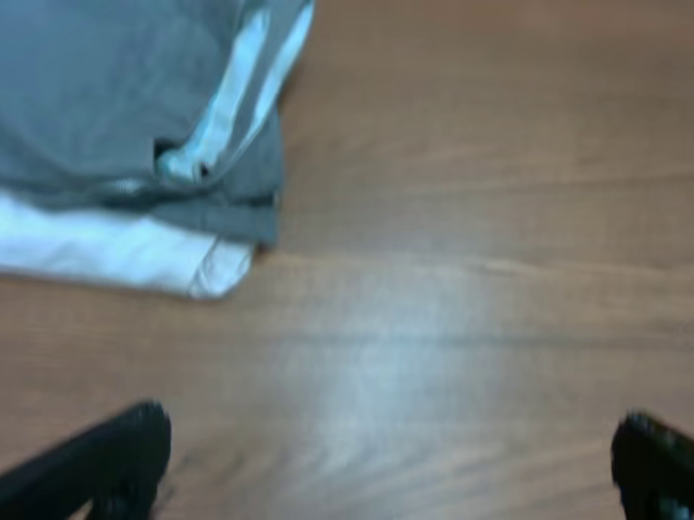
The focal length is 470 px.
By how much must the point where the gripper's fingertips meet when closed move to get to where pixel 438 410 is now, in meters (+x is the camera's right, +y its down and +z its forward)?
(0.066, 0.089, 0.283)

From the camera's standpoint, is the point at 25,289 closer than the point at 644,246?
Yes

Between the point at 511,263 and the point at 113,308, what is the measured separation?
33.9 cm

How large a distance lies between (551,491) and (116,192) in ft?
1.308

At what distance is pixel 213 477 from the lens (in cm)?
35.1

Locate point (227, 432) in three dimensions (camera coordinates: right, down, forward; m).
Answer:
(-0.088, 0.129, 0.361)

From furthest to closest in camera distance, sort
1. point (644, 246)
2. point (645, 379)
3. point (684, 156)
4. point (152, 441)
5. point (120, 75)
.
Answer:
point (684, 156), point (644, 246), point (645, 379), point (120, 75), point (152, 441)

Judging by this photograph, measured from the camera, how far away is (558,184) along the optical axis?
18.23 inches

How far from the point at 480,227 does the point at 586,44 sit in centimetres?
29.5

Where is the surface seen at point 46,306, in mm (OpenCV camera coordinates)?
(-228, 36, 382)

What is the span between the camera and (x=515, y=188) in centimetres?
45.6

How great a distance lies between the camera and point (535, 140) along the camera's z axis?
479 millimetres

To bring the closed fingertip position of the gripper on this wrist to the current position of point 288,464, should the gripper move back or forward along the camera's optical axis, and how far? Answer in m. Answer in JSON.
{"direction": "forward", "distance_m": 0.262}

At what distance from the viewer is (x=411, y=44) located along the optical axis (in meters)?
0.507

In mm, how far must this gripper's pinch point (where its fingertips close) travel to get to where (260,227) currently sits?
290

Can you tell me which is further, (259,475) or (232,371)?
(232,371)

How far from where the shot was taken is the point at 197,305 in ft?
1.285

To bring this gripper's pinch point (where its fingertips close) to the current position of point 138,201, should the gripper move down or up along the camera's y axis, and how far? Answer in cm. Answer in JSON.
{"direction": "up", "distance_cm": 7.6}

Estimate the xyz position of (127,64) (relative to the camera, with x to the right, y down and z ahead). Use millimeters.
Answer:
(-162, -146, 368)

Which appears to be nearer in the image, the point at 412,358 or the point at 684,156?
the point at 412,358

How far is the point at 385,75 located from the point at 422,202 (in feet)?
0.490

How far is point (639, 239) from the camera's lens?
45.0cm

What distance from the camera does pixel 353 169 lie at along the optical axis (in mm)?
447

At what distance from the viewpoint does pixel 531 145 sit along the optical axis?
0.476 meters

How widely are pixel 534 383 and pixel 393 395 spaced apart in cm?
12.4

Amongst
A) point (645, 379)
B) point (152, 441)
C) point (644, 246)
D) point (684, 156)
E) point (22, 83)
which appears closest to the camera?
point (152, 441)

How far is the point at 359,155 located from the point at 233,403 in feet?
0.811
